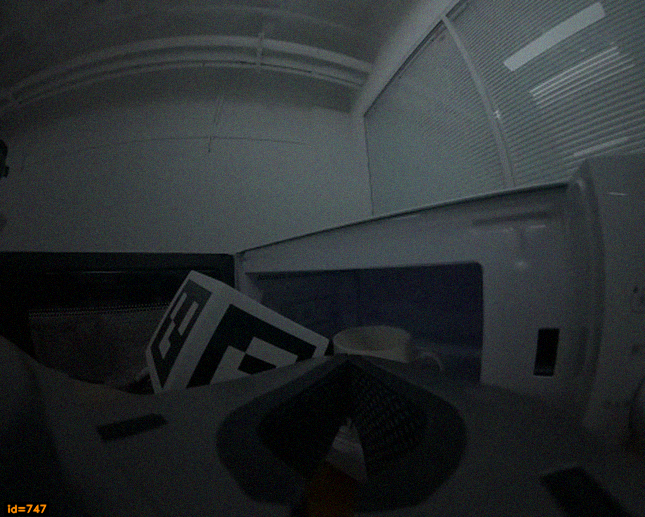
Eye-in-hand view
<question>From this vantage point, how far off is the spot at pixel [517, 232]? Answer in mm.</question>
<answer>About 72 mm.</answer>
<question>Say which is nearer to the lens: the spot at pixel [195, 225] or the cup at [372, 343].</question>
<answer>The nearer one is the cup at [372, 343].</answer>
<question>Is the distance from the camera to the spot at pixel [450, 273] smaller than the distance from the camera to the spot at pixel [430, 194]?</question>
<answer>yes</answer>
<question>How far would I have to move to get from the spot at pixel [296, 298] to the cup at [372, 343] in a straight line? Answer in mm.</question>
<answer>roughly 197 mm</answer>
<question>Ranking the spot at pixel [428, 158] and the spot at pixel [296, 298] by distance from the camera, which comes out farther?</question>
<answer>My answer is the spot at pixel [428, 158].</answer>
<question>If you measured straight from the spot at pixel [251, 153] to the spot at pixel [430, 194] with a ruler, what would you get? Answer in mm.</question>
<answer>Looks like 1567 mm.</answer>
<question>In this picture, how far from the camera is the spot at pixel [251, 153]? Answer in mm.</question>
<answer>1754 mm or so.</answer>
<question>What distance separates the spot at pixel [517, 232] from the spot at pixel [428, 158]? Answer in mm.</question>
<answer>It comes to 1250 mm.</answer>
